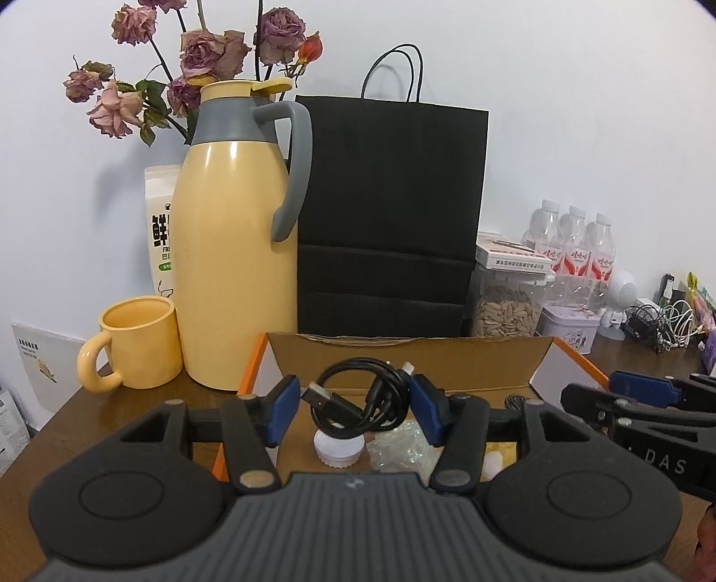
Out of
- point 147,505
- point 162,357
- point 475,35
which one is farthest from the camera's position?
point 475,35

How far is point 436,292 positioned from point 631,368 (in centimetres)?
37.0

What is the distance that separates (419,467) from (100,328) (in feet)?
1.11

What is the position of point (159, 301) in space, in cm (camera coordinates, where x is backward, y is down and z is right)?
(-35.1, 0.2, -23.6)

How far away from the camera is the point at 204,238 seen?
27.5 centimetres

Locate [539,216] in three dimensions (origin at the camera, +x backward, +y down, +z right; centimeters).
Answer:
(-50.1, -14.2, 31.3)

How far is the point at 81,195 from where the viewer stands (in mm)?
508

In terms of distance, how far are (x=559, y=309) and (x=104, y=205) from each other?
86.5cm

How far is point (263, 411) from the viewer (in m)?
0.10

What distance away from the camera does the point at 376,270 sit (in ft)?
1.44

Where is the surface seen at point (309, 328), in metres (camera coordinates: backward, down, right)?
(-0.467, 0.041, -0.066)

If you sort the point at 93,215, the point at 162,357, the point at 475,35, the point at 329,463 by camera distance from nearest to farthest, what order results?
the point at 329,463, the point at 162,357, the point at 475,35, the point at 93,215

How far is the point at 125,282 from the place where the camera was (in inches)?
22.60

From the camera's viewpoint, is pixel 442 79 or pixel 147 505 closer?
pixel 147 505

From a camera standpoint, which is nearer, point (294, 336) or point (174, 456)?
point (174, 456)

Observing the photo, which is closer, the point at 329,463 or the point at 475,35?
the point at 329,463

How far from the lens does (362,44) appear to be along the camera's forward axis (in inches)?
16.60

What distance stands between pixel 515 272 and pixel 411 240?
0.14m

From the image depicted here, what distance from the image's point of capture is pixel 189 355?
32.5cm

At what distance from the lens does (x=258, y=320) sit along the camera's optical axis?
314 millimetres

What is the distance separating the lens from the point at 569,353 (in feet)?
1.02

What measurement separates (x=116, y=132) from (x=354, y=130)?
0.968 feet

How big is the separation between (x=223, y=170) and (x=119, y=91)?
0.20 m
